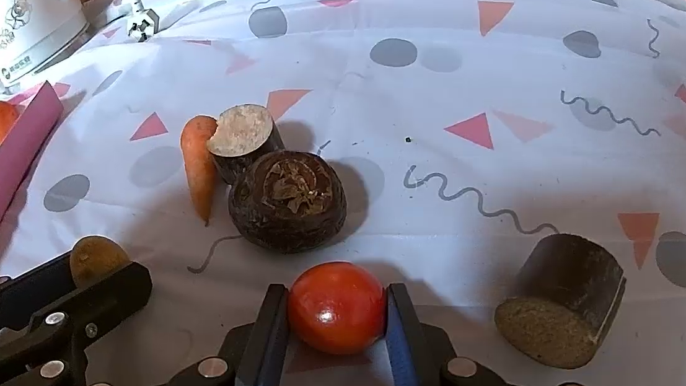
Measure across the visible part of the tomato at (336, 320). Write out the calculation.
Actual span ≈ 2.8 cm
Opposite edges: (336, 261), (336, 355)
Span in pixels = 355 - 261 = 94 px
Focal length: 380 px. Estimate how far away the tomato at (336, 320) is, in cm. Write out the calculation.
Depth = focal length * actual span / span in pixels = 380 * 2.8 / 94 = 11.3 cm
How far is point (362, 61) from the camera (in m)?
0.23
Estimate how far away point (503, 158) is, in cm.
16.1
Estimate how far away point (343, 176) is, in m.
0.16
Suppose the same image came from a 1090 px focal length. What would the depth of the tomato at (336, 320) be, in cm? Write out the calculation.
Depth = focal length * actual span / span in pixels = 1090 * 2.8 / 94 = 32.5 cm
